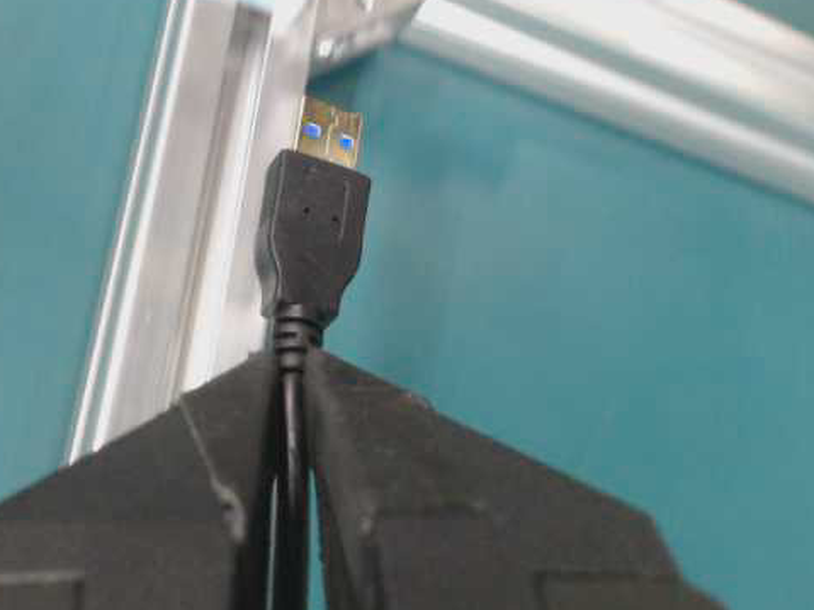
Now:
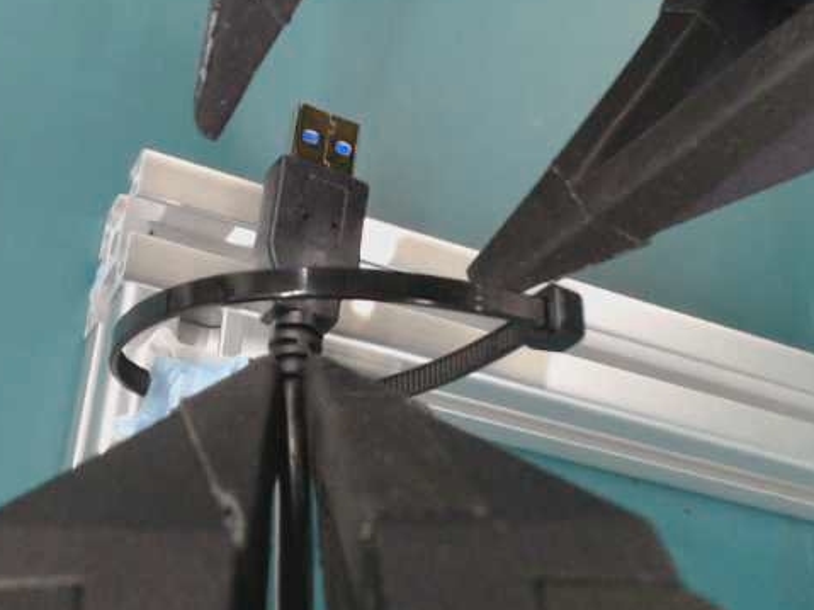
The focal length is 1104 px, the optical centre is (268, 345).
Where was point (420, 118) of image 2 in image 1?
out of view
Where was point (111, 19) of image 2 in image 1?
out of view
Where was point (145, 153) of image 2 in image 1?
out of view
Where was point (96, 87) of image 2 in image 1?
out of view
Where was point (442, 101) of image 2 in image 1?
out of view
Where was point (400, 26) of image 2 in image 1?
out of view
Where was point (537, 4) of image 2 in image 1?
out of view
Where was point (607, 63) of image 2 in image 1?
out of view
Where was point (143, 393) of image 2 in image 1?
out of view
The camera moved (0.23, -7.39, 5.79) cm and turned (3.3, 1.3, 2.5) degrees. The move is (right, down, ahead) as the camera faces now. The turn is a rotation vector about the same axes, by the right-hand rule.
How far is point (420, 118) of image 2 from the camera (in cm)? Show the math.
Match in image 1: out of view, so can't triangulate
Estimated depth ≈ 25.5 cm
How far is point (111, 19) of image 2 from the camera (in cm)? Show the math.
Match in image 1: out of view, so can't triangulate
Estimated depth ≈ 23.3 cm
